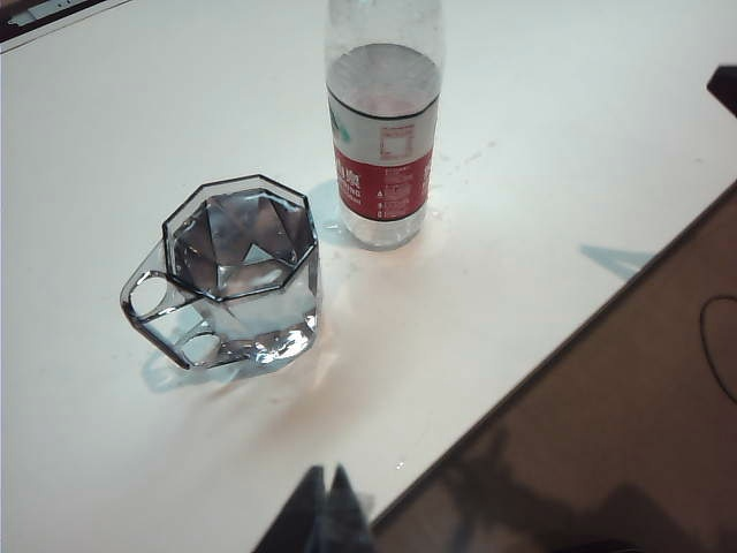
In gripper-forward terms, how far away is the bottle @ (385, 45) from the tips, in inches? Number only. 9
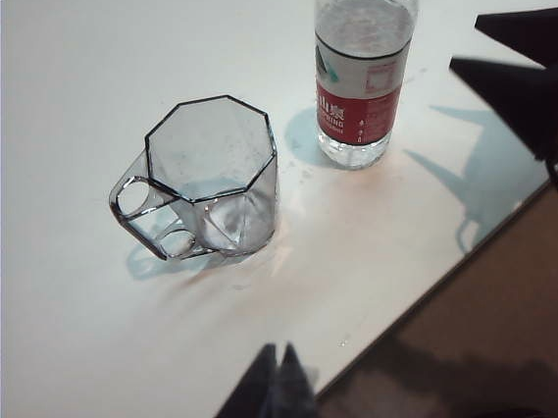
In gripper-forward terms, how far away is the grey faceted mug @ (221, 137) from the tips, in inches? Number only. 9
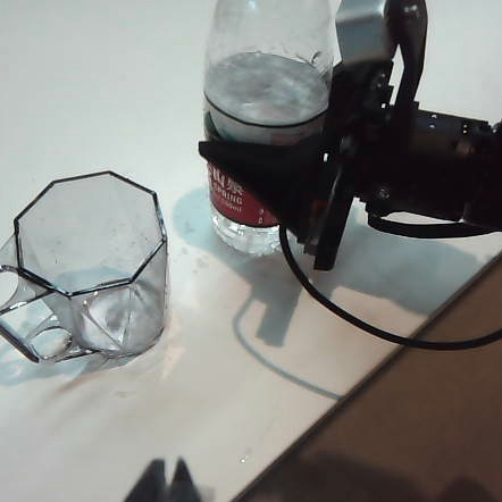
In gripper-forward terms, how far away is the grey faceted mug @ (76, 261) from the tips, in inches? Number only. 10
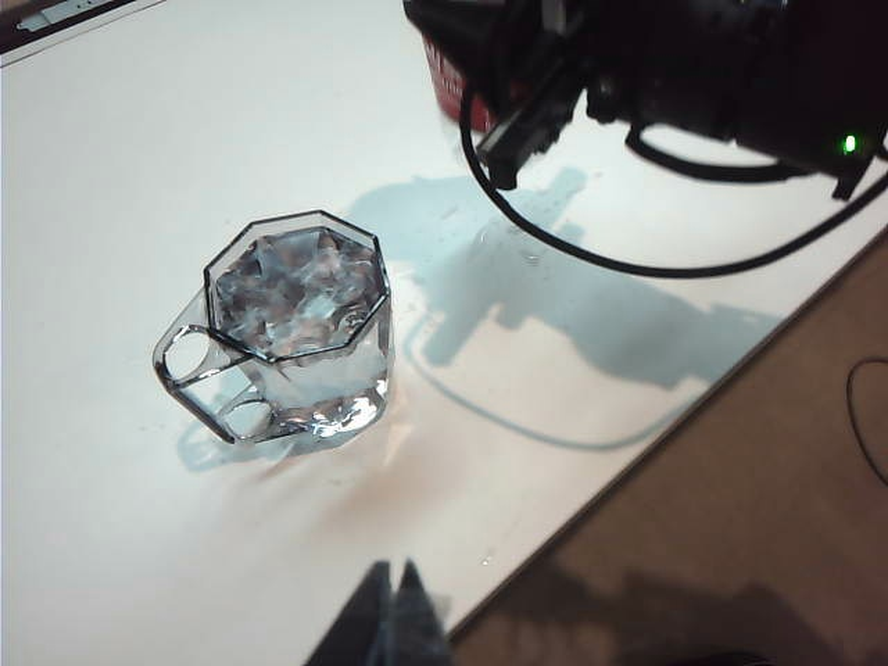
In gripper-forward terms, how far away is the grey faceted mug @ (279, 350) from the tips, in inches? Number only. 7
